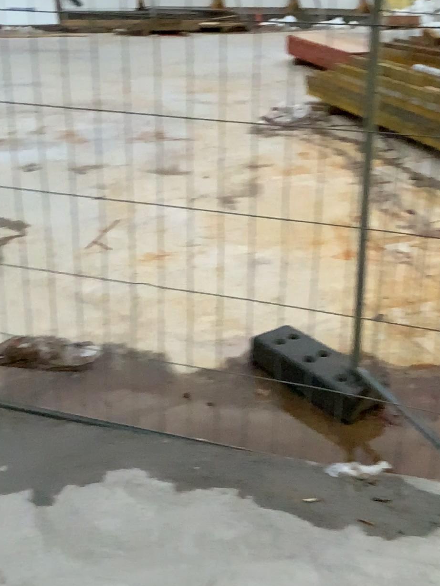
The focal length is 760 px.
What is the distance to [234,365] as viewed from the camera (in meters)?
3.61

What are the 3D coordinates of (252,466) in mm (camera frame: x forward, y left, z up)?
(2548, -107, -568)

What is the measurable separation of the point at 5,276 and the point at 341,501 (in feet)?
8.03

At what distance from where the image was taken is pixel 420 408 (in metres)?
3.24

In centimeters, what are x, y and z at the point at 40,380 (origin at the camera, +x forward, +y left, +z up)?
(334, 77, -37)

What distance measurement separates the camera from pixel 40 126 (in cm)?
257

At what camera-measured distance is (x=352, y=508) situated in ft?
7.62

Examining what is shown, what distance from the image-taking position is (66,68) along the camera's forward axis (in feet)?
8.11

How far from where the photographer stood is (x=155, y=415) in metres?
3.12

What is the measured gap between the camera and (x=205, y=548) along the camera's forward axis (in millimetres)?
2181

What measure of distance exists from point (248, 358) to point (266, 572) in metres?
1.56

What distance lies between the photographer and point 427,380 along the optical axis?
11.4ft

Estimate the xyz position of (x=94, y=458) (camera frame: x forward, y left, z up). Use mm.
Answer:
(2611, 419, -554)

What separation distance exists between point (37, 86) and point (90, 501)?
134 cm

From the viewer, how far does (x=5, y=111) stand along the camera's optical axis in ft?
8.40
